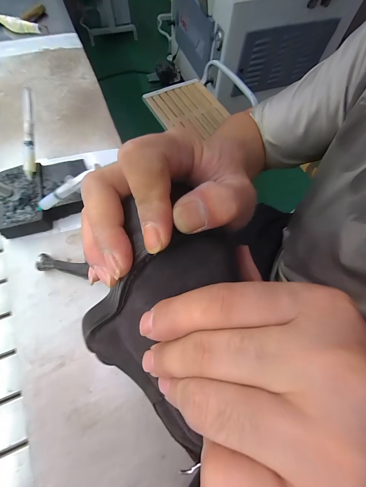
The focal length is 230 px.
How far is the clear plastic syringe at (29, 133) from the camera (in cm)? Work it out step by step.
Endpoints: (28, 87), (29, 179)
Real size: about 15.7 cm
Size in the image = sqrt((29 - 28)^2 + (179 - 87)^2) = 92 px
Depth = focal length * real size / size in the image = 230 * 15.7 / 92 = 39.2 cm
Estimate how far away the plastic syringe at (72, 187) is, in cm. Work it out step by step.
Endpoints: (38, 208), (100, 166)
Real size: about 11.2 cm
Size in the image = sqrt((100 - 38)^2 + (208 - 166)^2) = 75 px
Depth = focal length * real size / size in the image = 230 * 11.2 / 75 = 34.3 cm
